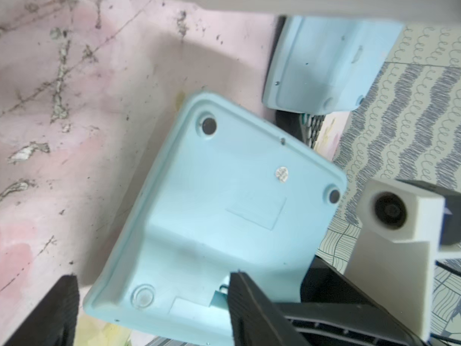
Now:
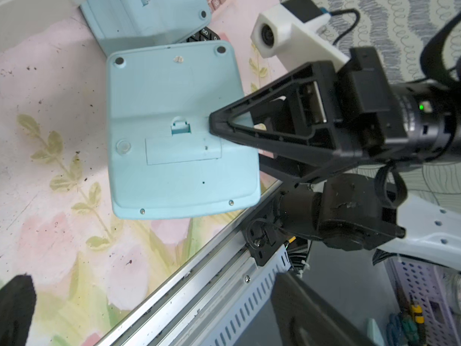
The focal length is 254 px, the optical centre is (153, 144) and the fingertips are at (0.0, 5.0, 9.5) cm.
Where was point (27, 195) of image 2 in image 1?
[135, 196]
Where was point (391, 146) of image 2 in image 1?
out of view
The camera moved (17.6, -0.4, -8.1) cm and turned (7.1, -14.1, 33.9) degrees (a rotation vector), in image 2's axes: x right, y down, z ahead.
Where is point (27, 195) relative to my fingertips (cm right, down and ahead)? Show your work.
Same point in image 1: (135, 196)
Lens distortion: small
Corrected for the turn = (135, 196) rotated by (-7.1, 14.1, -33.9) degrees = (239, 213)
Disparity in x = 239 - 27 = 212 px
Pixels from centre = 239 - 153 = 86 px
Depth = (focal length * move right - pixels from centre * move ahead) / disparity = (254 * 17.6 - 86 * (-8.1)) / 212 = (4470.4 - (-696.6)) / 212 = 5167 / 212 = 24.4 cm
Right of the camera ≈ -12.1 cm
Down from the camera ≈ 4.5 cm
Offset = (right, down, depth) - fingertips = (-12.1, 4.5, 24.4) - (0.0, 5.0, 9.5) = (-12.1, -0.5, 14.9) cm
Would closing now pinch that exact spot? no
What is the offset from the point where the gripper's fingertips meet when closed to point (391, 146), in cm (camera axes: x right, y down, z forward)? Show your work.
Same point in image 1: out of view, so can't triangulate
Depth ≈ 14.4 cm
Right of the camera = (x - centre x) * depth / focal length = (391 - 153) * 14.4 / 254 = 13.5 cm
Down from the camera = (y - centre y) * depth / focal length = (146 - 144) * 14.4 / 254 = 0.1 cm
Offset = (right, down, depth) - fingertips = (13.5, 0.1, 14.4) - (0.0, 5.0, 9.5) = (13.5, -4.9, 4.9) cm
Would closing now pinch that exact spot? no
